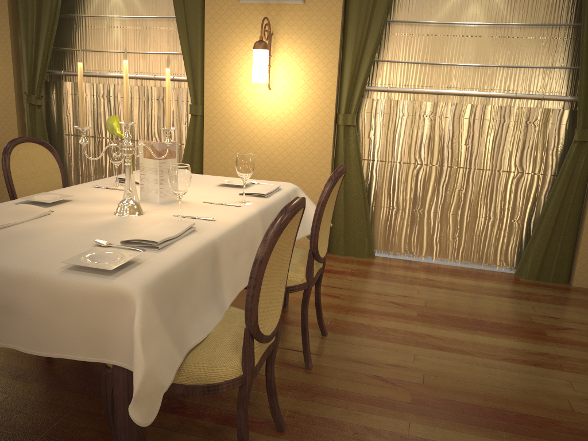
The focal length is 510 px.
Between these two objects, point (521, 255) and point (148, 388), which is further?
point (521, 255)

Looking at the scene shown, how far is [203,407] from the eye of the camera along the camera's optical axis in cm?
208

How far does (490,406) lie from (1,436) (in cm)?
194

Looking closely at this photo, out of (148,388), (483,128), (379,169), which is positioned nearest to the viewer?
(148,388)

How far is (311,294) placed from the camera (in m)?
3.32

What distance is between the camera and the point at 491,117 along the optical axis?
379 centimetres

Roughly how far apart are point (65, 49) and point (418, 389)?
4137 millimetres

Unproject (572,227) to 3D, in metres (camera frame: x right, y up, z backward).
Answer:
(2.01, -0.05, -3.68)

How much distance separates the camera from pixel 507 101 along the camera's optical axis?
378cm

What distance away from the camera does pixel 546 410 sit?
219cm

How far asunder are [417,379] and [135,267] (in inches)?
59.2

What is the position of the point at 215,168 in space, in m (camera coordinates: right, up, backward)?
(-0.65, 0.43, -4.24)

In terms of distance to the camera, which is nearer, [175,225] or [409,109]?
[175,225]

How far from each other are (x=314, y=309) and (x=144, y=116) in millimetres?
2504

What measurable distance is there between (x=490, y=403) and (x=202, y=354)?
1.37 meters

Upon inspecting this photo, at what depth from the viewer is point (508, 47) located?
3.70m

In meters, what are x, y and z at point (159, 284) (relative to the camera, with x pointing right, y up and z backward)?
(-0.38, -0.18, -1.43)

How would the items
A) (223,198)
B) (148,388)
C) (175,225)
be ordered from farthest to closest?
(223,198) → (175,225) → (148,388)

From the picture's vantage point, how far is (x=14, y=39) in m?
4.50

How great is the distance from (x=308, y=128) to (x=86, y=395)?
254 centimetres

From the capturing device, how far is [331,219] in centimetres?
259

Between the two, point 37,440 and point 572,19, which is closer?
point 37,440

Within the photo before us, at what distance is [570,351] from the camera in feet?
8.98
